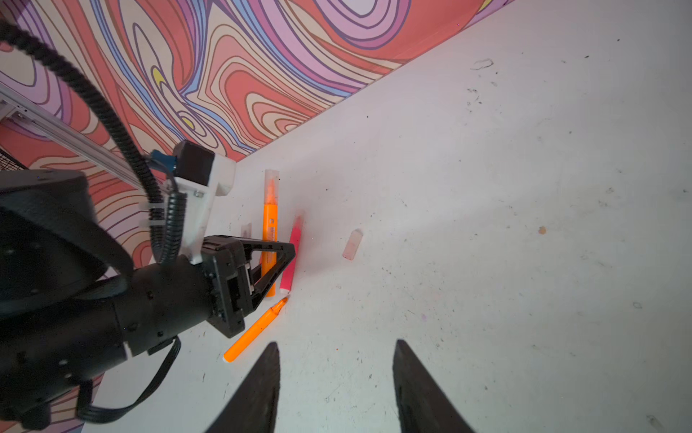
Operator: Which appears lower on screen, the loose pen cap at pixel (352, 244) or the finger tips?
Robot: The finger tips are lower in the picture.
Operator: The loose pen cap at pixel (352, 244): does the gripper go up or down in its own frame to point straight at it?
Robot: In the gripper's frame, pointing straight at the loose pen cap at pixel (352, 244) requires the gripper to move down.
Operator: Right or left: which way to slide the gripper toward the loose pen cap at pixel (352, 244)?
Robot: The loose pen cap at pixel (352, 244) is positioned to the gripper's right.
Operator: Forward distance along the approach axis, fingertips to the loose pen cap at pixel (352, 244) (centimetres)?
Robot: To be level with the loose pen cap at pixel (352, 244), the gripper must still advance 22.2 cm.
